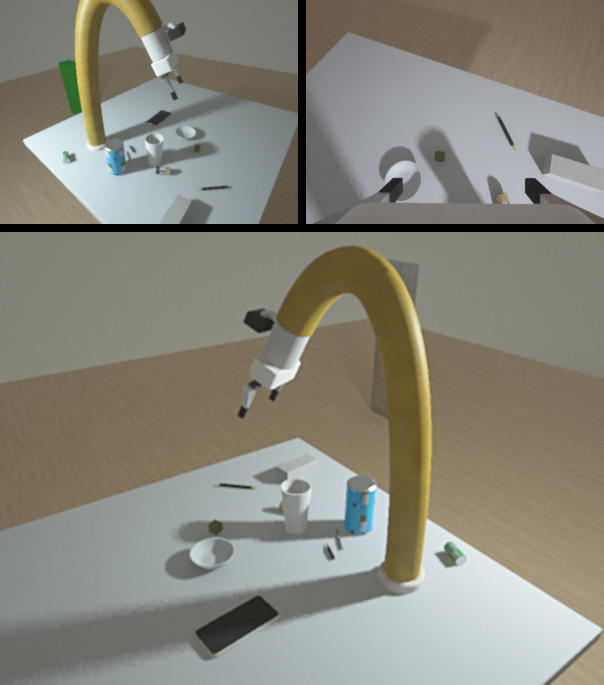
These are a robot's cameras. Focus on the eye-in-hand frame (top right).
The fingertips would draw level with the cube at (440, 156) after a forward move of 28 centimeters.
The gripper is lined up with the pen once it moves 12 centimeters to the right and 1 centimeter up.
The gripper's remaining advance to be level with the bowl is 28 centimeters.
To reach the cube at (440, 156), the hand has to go left.
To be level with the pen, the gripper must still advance 31 centimeters.
